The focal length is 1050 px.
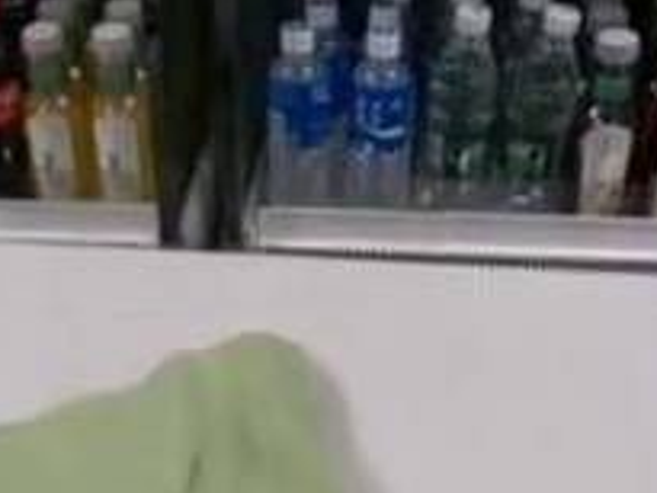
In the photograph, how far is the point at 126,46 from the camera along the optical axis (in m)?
1.049

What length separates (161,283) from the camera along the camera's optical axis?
30.0 centimetres

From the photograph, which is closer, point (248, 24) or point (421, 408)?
point (421, 408)

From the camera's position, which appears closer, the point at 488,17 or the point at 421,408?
the point at 421,408

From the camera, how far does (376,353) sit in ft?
0.906

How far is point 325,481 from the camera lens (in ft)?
0.769

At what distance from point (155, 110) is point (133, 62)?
0.118 metres

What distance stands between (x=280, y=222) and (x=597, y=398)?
2.678ft

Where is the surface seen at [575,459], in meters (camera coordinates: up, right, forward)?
(-0.050, 0.057, 0.246)

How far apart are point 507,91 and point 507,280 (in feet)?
2.506

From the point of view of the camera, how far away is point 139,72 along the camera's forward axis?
107.9cm

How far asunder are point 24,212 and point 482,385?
0.898 metres

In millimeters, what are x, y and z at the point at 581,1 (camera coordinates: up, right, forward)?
(251, 258, 1130)

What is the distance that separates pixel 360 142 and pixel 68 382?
819 millimetres

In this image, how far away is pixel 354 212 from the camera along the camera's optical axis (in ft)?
3.495

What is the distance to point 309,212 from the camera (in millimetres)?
1066

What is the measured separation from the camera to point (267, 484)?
23.2 centimetres

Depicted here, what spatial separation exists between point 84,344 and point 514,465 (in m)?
0.116

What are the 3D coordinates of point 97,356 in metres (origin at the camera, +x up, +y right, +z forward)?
(-0.029, -0.061, 0.273)

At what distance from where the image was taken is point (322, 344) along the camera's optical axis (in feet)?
0.913
